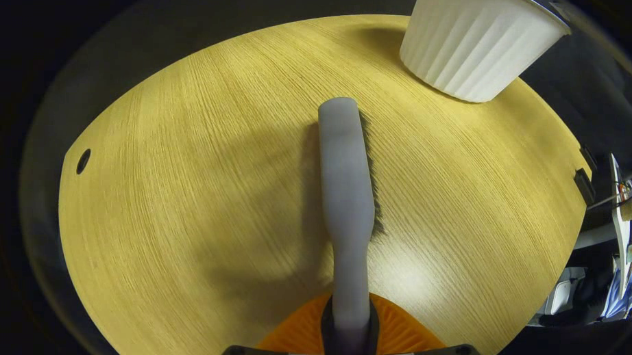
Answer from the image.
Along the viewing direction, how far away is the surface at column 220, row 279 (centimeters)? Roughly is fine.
around 15 cm

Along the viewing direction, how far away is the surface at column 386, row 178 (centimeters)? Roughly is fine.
around 17 cm

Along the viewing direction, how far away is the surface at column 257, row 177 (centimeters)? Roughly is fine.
around 18 cm

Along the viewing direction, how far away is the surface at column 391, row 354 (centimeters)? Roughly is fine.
around 5 cm

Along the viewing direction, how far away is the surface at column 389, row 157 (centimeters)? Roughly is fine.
around 18 cm

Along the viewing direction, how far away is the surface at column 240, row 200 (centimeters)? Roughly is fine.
around 17 cm

